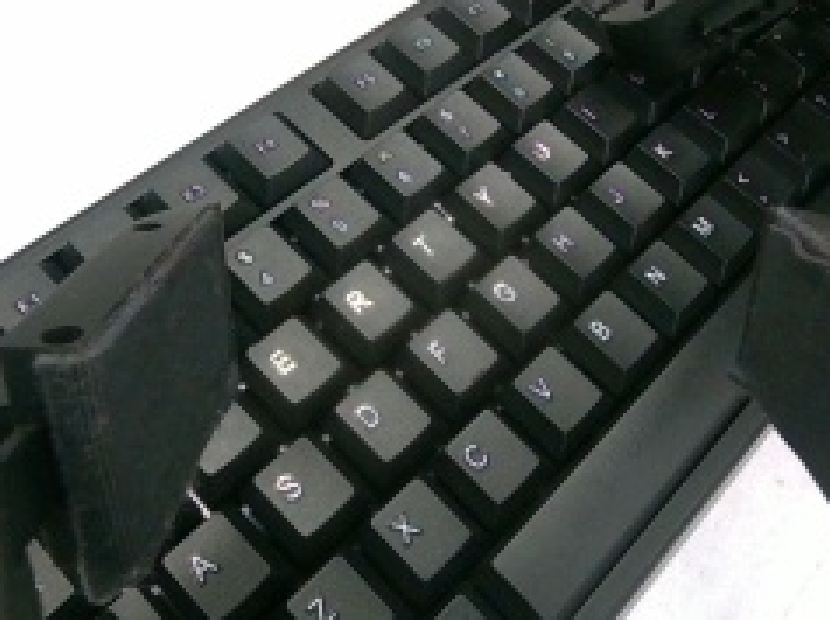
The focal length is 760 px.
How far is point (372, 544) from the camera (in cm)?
13.1
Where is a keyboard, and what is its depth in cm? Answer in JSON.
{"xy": [492, 197], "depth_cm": 16.4}
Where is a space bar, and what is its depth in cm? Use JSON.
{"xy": [555, 562], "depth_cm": 13.4}
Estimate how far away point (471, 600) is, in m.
0.13
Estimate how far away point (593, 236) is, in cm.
16.3
